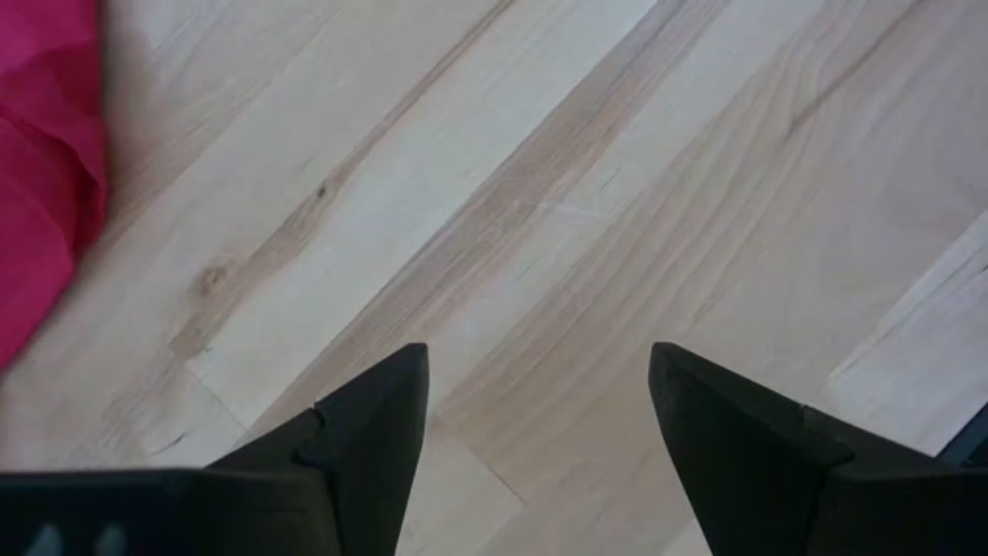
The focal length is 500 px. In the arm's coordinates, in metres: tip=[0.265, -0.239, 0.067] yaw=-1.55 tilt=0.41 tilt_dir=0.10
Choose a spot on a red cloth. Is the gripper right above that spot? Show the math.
Red cloth: pixel (53, 141)
Spot straight below the gripper: (533, 346)
Error right in the image ~ -0.174 m
Error up in the image ~ 0.077 m
Image right, in the arm's axes = (cos(yaw), sin(yaw)) = (cos(-1.55), sin(-1.55)) = (0.021, -1.000)
Image up, in the arm's axes = (-sin(yaw), cos(yaw)) = (1.000, 0.021)
Move = error right * image right + error up * image up = -0.174 * (0.021, -1.000) + 0.077 * (1.000, 0.021) = (0.073, 0.176) m
Target = tip + move = (0.265, -0.239) + (0.073, 0.176) = (0.338, -0.063) m
Distance to move = sqrt(0.073**2 + 0.176**2) = 0.191 m
Lined up (within 0.02 m)? 0.191 >= 0.02, so no
